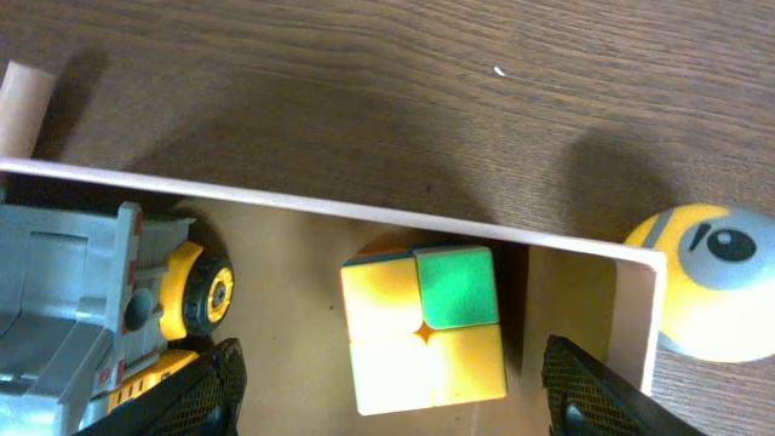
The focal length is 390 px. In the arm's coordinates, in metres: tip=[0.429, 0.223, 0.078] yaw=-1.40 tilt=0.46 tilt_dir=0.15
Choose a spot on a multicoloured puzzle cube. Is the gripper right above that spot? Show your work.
Multicoloured puzzle cube: pixel (420, 302)
Where the gripper would land: (383, 326)
Offset right in the image ≈ 0.013 m
Offset up in the image ≈ 0.008 m
Image right, in the arm's axes = (cos(yaw), sin(yaw)) = (cos(-1.40), sin(-1.40)) = (0.170, -0.985)
Image up, in the arm's axes = (-sin(yaw), cos(yaw)) = (0.985, 0.170)
Move = offset right · image right + offset up · image up = 0.013 · (0.170, -0.985) + 0.008 · (0.985, 0.170) = (0.010, -0.011) m
Target = tip + move = (0.429, 0.223) + (0.010, -0.011) = (0.439, 0.212) m
Length of the move = √(0.010² + (-0.011)²) = 0.015 m
Lined up (within 0.02 m)? 0.015 < 0.02, so yes
